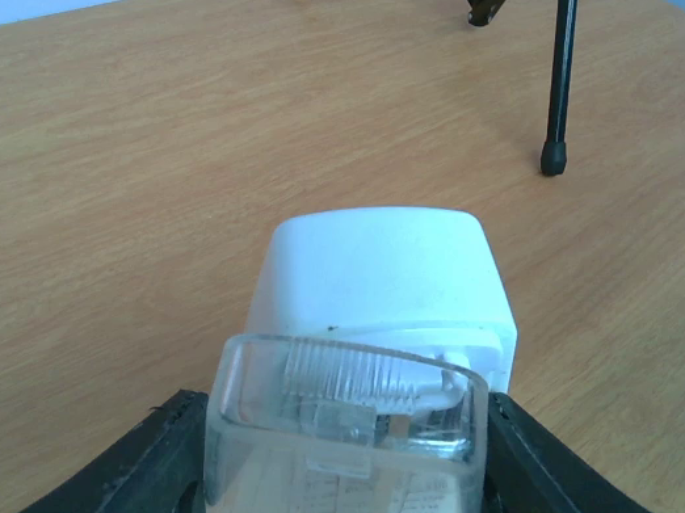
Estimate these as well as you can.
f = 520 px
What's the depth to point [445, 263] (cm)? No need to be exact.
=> 9 cm.
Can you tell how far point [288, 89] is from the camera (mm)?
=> 435 mm.
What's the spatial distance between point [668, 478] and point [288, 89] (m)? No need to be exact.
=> 0.37 m.
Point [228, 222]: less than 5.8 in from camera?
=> No.
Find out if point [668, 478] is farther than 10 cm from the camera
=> Yes.
